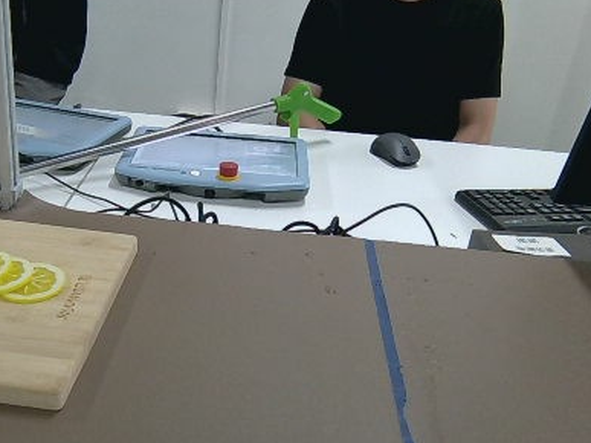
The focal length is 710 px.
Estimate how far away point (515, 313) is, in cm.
64.0
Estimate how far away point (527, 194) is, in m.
1.13
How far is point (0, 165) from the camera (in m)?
0.70
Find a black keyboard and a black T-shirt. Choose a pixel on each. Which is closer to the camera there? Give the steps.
Black keyboard: at (529, 211), depth ~ 106.4 cm
Black T-shirt: at (397, 63), depth ~ 160.2 cm
Compare the depths: 106.4 < 160.2
Closer: black keyboard
